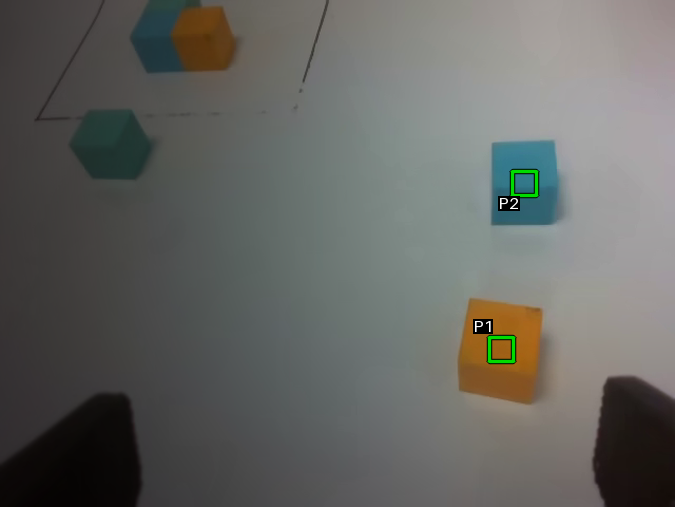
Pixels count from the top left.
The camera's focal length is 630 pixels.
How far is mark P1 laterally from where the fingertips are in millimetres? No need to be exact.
86 right
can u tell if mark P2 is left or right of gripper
right
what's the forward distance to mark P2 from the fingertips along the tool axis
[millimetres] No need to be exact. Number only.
294
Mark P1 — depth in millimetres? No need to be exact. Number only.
344
